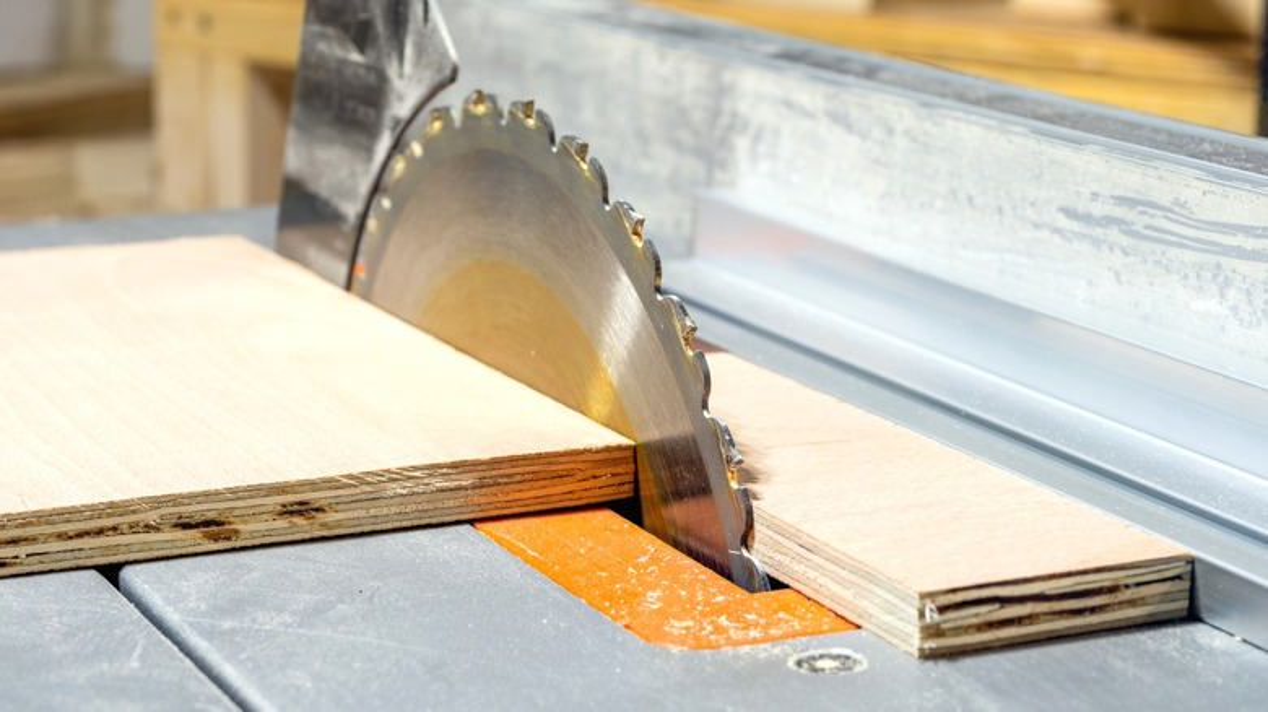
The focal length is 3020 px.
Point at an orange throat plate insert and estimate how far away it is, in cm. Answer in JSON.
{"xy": [654, 584], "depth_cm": 71.9}
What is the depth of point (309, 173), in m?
0.979
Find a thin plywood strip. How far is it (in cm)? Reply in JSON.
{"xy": [930, 530], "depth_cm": 70.8}
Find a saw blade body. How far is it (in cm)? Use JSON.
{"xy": [556, 303], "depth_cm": 80.7}
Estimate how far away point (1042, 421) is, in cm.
78.6
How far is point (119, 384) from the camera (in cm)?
81.2
